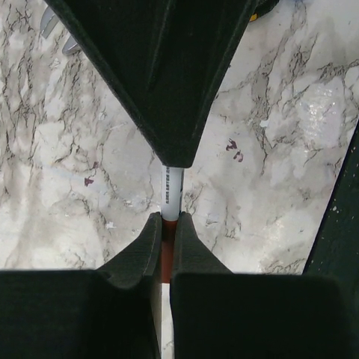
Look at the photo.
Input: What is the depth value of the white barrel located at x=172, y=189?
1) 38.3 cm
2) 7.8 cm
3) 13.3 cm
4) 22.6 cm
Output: 3
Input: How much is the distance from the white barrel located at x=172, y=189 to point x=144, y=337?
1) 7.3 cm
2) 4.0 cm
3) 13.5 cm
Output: 1
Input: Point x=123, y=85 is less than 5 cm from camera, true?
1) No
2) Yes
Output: 1
